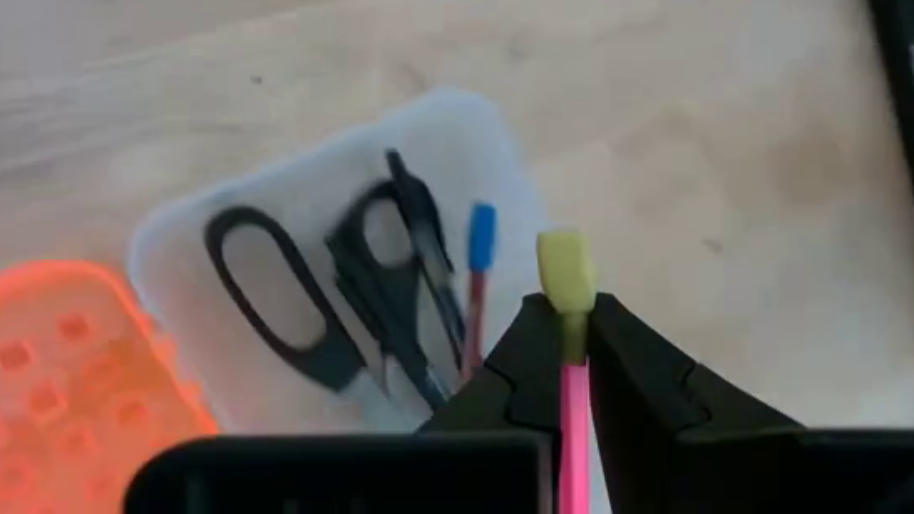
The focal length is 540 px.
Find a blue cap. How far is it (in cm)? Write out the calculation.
Location: (482, 218)
Opposite edges: (482, 203), (482, 270)
Size in pixels = 270 - 203 = 67 px
Physical size ≈ 2.9 cm
Depth = focal length · physical size / size in pixels = 540 · 2.9 / 67 = 23.4 cm
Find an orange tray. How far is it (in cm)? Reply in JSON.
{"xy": [84, 402], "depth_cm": 18.3}
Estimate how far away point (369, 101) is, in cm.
22.8
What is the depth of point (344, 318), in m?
0.212
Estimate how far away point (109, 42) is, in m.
0.191
